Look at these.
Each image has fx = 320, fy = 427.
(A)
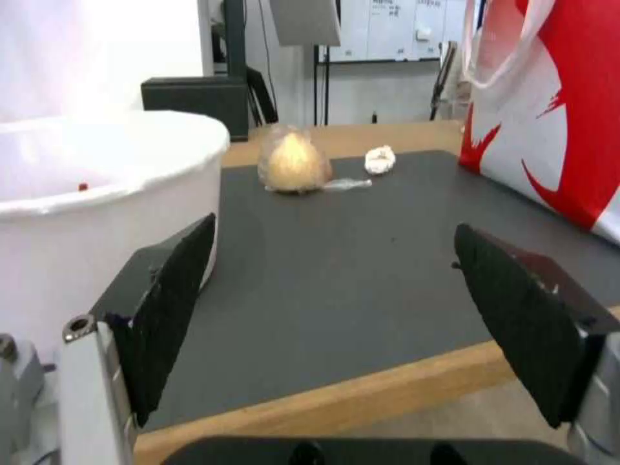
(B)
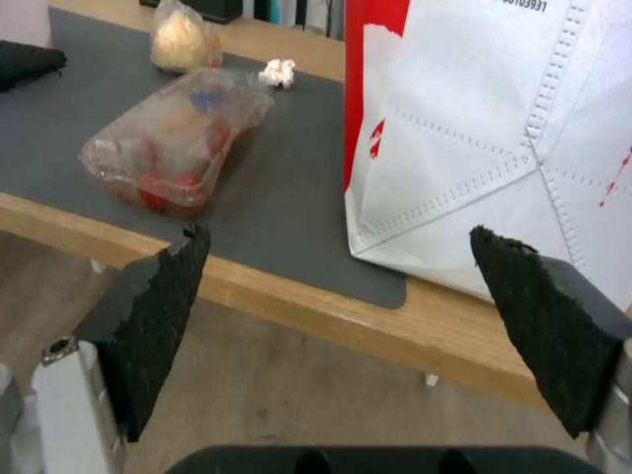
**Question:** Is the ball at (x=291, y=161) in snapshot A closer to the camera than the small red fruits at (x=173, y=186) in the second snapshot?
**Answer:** No.

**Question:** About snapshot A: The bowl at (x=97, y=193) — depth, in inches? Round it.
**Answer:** 6 inches.

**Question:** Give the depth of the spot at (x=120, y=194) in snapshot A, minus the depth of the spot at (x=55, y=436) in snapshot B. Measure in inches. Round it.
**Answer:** 4 inches.

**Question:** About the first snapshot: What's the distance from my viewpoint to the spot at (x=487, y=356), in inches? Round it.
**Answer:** 8 inches.

